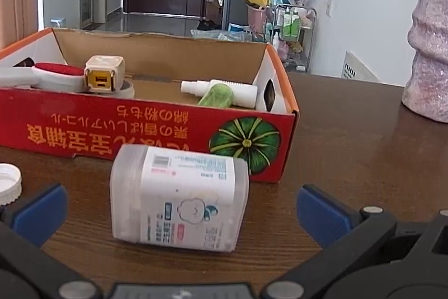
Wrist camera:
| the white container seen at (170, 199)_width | 8 centimeters |
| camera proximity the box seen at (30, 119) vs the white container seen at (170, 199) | the white container |
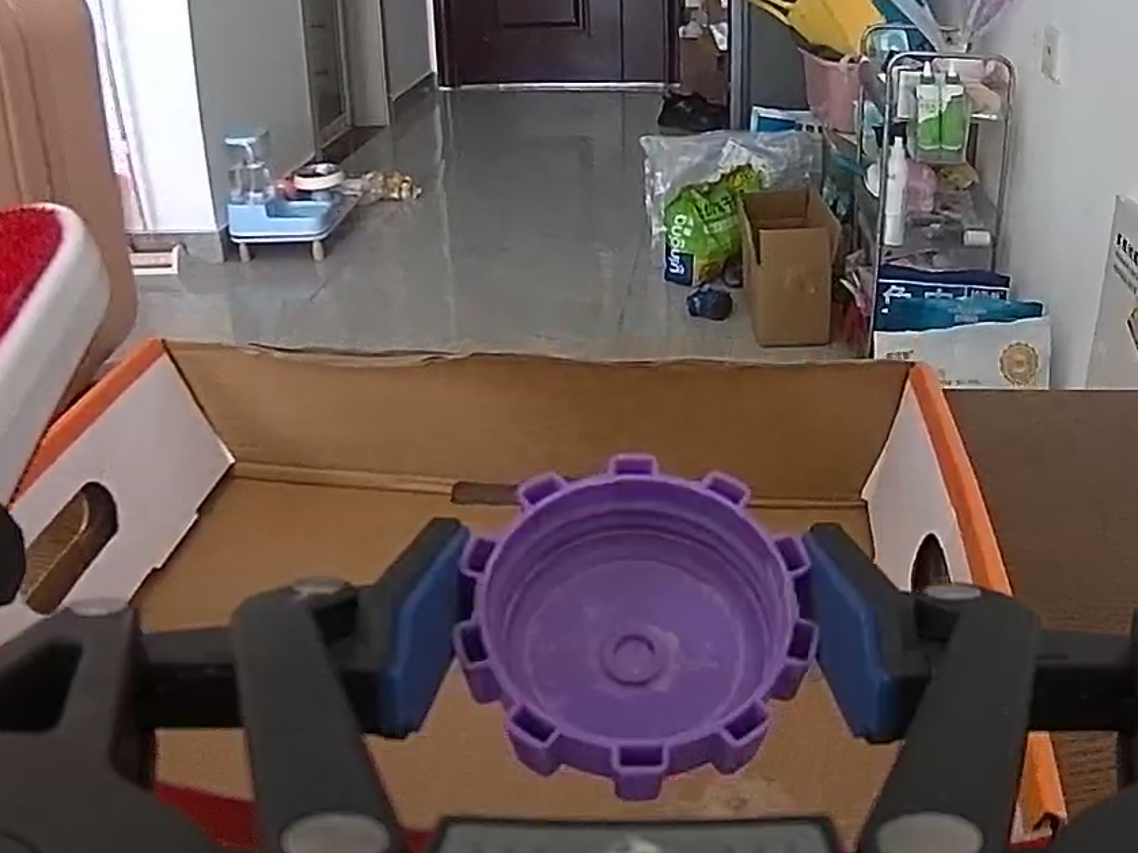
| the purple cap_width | 5 centimeters |
